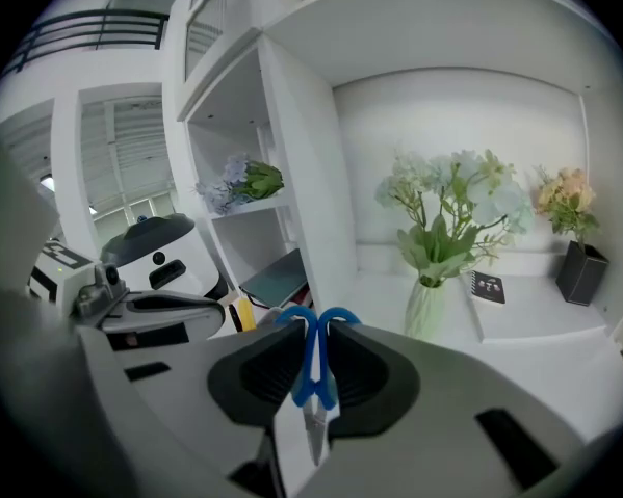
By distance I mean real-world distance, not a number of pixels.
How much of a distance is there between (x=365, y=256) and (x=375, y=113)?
14.47 inches

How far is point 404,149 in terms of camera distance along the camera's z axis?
282 millimetres

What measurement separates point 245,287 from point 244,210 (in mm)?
193

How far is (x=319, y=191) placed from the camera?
0.248 meters

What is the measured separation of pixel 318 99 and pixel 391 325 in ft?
1.493

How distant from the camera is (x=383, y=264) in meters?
0.414

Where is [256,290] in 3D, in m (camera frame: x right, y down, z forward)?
(-0.124, 0.094, 0.340)

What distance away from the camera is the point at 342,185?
0.334 meters

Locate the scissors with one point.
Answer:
(312, 364)

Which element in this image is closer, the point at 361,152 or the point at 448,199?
the point at 448,199

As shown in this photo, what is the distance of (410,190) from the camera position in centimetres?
13.5

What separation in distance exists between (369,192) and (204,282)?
79.8cm

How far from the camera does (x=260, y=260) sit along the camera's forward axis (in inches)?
19.15

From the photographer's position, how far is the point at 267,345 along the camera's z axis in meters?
0.070

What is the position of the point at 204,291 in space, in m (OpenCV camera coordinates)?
(-0.520, 0.209, 0.672)

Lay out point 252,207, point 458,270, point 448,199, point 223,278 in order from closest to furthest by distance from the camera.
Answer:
point 448,199 < point 458,270 < point 252,207 < point 223,278

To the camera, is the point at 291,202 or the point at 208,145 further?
the point at 208,145

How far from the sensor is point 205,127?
0.941ft
